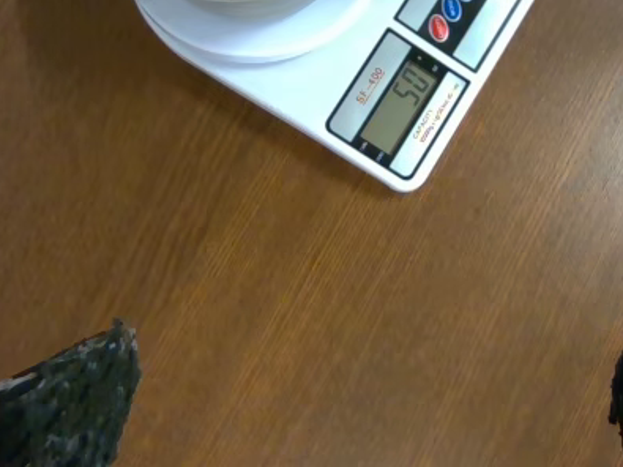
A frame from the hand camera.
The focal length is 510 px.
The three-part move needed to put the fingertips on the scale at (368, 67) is 9 millimetres to the left, 5 millimetres up and 212 millimetres forward.
